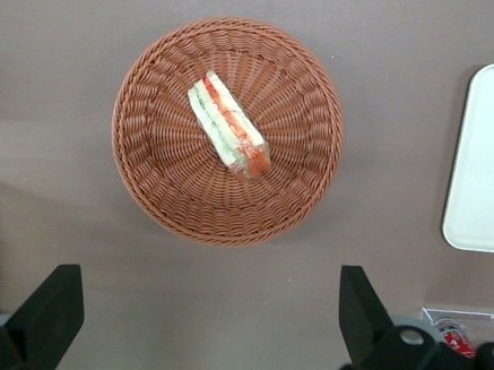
Query: Scanning this image left to right, as in English, would you reach the basket at column 144, row 177 after or before the centre?
1) after
2) before
Result: 2)
Query: Would the basket at column 144, row 177 sit on the left once the photo is rotated through 180 degrees?
1) no
2) yes
Result: 1)
